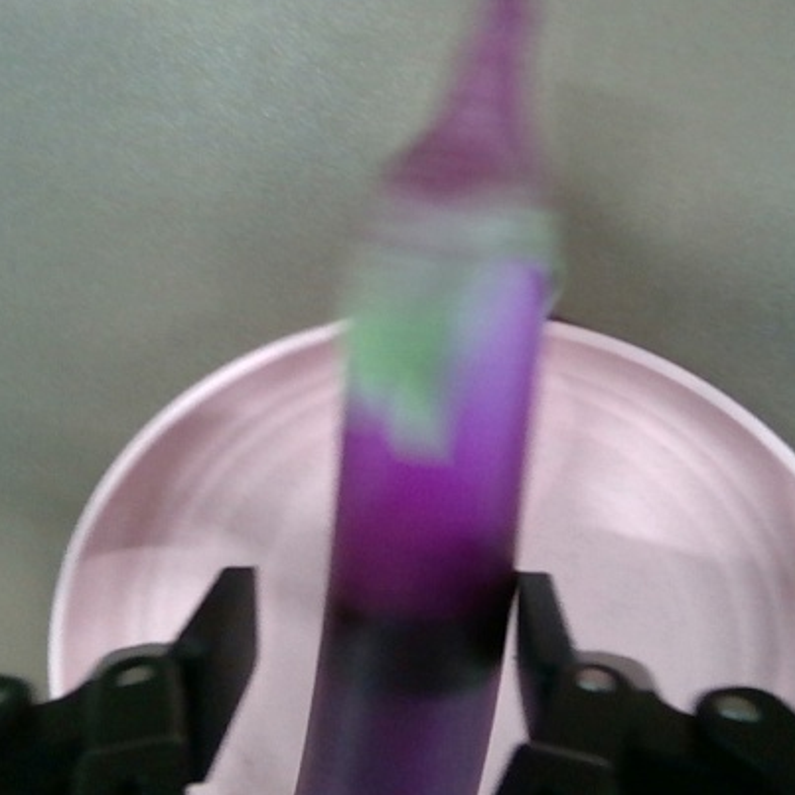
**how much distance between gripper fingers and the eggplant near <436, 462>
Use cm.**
5.4 cm

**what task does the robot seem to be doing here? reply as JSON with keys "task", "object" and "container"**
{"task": "moving an object into or out of a container", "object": "eggplant", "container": "pink bowl"}

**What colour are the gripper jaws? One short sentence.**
The gripper jaws are black.

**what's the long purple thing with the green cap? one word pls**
Eggplant

